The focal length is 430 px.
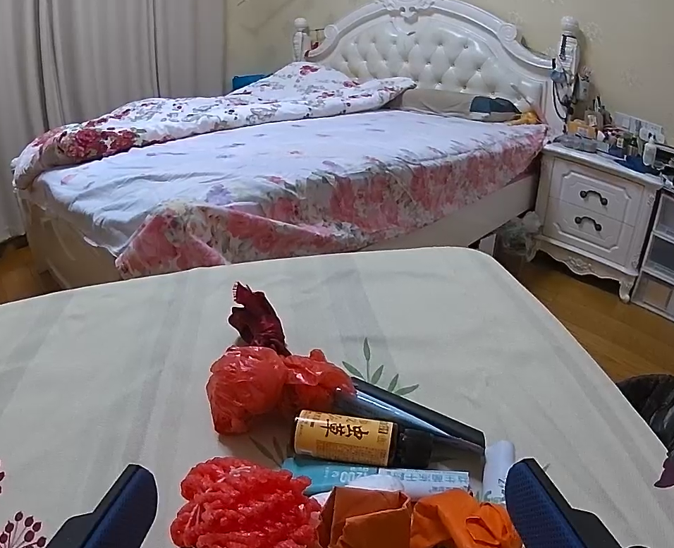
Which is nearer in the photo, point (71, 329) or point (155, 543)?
point (155, 543)

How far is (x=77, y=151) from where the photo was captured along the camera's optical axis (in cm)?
111.4

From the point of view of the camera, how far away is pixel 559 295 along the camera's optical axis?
1608mm

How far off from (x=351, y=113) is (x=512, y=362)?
1.71 m

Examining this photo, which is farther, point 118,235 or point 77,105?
point 77,105

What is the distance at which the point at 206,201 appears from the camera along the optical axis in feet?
2.19

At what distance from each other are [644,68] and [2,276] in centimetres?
351.1

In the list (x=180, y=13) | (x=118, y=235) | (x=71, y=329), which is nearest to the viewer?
(x=71, y=329)

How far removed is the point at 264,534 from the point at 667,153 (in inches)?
82.51

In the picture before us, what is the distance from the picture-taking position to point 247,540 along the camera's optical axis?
12.2 centimetres

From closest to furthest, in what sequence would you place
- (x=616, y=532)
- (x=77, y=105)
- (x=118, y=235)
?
1. (x=616, y=532)
2. (x=118, y=235)
3. (x=77, y=105)

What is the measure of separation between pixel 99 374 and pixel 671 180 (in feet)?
6.33

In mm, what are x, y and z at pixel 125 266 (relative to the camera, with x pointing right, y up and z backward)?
(-280, 18, -531)

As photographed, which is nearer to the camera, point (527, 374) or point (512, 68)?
point (527, 374)

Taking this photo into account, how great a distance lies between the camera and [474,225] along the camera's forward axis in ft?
4.51

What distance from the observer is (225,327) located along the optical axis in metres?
0.33

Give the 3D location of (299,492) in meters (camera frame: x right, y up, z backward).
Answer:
(-0.014, -0.080, -0.144)

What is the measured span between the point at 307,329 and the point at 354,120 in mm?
1353

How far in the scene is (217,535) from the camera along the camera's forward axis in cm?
12.7

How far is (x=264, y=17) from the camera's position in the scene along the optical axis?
115.71 inches

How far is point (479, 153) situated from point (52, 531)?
1356 millimetres

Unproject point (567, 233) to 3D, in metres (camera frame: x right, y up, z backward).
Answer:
(0.992, 0.212, -1.690)

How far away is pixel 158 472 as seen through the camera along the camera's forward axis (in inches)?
7.91
